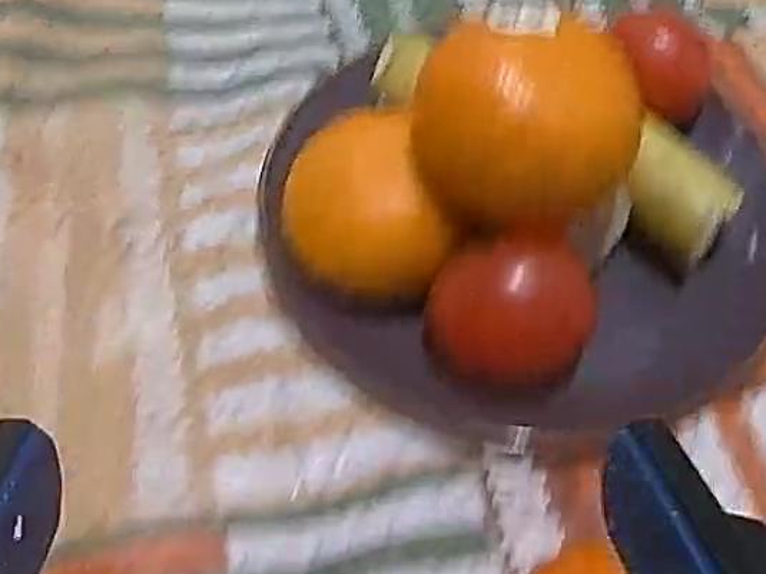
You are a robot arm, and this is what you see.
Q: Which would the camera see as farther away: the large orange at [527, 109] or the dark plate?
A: The dark plate
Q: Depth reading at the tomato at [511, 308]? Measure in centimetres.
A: 24.2 cm
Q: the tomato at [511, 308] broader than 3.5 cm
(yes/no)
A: Yes
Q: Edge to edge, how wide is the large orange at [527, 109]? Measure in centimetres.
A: 6.6 cm
